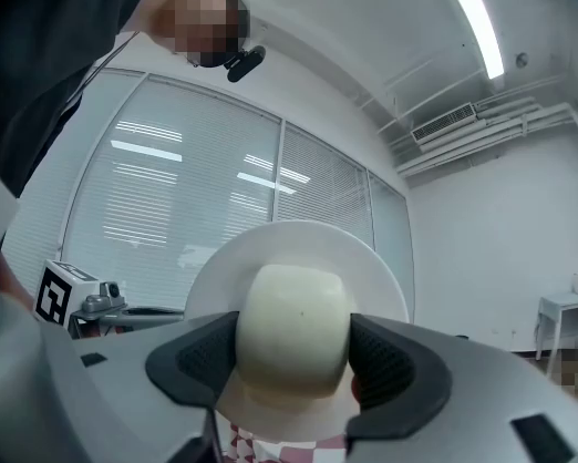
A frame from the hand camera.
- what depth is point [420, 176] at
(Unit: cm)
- 226.8 cm
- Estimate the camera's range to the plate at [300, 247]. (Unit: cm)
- 10.4 cm
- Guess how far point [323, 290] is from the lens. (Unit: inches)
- 3.2 in
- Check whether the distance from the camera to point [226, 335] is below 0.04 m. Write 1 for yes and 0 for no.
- 0
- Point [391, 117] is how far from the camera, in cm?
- 205.1 cm
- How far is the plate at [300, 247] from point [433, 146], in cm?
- 288.6 cm
